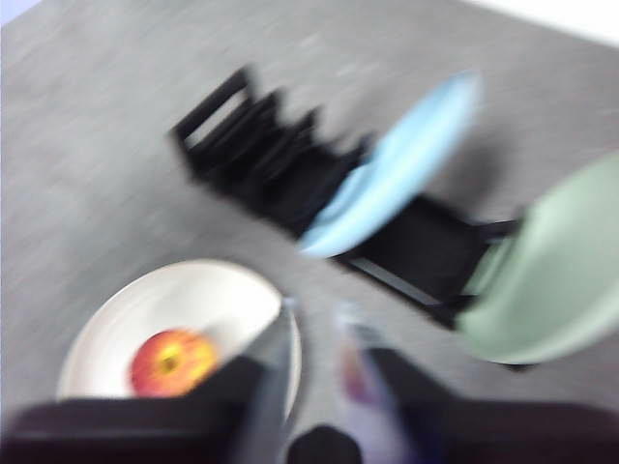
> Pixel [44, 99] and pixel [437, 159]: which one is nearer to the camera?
Pixel [437, 159].
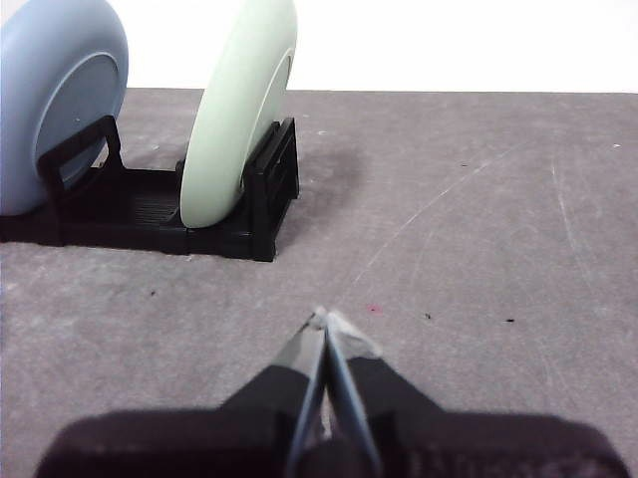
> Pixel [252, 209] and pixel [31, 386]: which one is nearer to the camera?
Pixel [31, 386].
